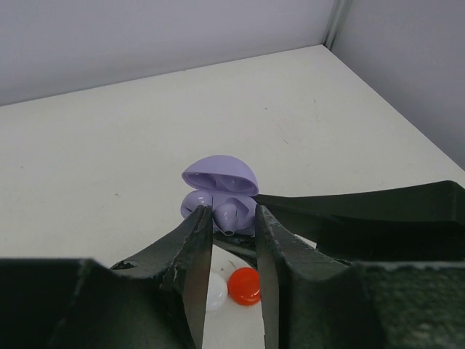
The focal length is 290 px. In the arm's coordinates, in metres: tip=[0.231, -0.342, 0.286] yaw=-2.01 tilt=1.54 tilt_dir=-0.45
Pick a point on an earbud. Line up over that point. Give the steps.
Earbud: pixel (225, 214)
Spot straight below the gripper: (232, 214)
Offset right in the picture ≈ -0.004 m
Offset up in the picture ≈ -0.001 m
Picture right, in the arm's axes = (cos(yaw), sin(yaw)) = (cos(-2.01), sin(-2.01)) = (-0.425, -0.905)
Picture up, in the arm's axes = (-sin(yaw), cos(yaw)) = (0.905, -0.425)
Move = offset right * picture right + offset up * picture up = -0.004 * (-0.425, -0.905) + (-0.001) * (0.905, -0.425) = (0.001, 0.004) m
Goal = tip + move = (0.231, -0.342) + (0.001, 0.004) = (0.232, -0.338) m
Distance to move = sqrt(0.001^2 + 0.004^2) = 0.004 m
Lined up to begin with (within 0.02 m)? 0.004 < 0.02, so yes
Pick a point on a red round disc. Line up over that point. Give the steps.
Red round disc: pixel (244, 281)
Spot straight below the gripper: (232, 214)
Offset right in the picture ≈ 0.040 m
Offset up in the picture ≈ 0.043 m (as if seen from straight overhead; perspective puts the point's pixel below the landing spot)
Picture right, in the arm's axes = (cos(yaw), sin(yaw)) = (cos(-2.01), sin(-2.01)) = (-0.425, -0.905)
Picture up, in the arm's axes = (-sin(yaw), cos(yaw)) = (0.905, -0.425)
Move = offset right * picture right + offset up * picture up = 0.040 * (-0.425, -0.905) + 0.043 * (0.905, -0.425) = (0.022, -0.054) m
Goal = tip + move = (0.231, -0.342) + (0.022, -0.054) = (0.253, -0.396) m
Distance to move = sqrt(0.022^2 + (-0.054)^2) = 0.058 m
Lined up to begin with (within 0.02 m)? 0.058 >= 0.02, so no
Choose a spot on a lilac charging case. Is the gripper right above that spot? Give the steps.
Lilac charging case: pixel (223, 181)
Spot straight below the gripper: (232, 214)
Offset right in the picture ≈ -0.006 m
Offset up in the picture ≈ 0.018 m
Picture right, in the arm's axes = (cos(yaw), sin(yaw)) = (cos(-2.01), sin(-2.01)) = (-0.425, -0.905)
Picture up, in the arm's axes = (-sin(yaw), cos(yaw)) = (0.905, -0.425)
Move = offset right * picture right + offset up * picture up = -0.006 * (-0.425, -0.905) + 0.018 * (0.905, -0.425) = (0.019, -0.002) m
Goal = tip + move = (0.231, -0.342) + (0.019, -0.002) = (0.250, -0.344) m
Distance to move = sqrt(0.019^2 + (-0.002)^2) = 0.019 m
Lined up (within 0.02 m)? 0.019 < 0.02, so yes
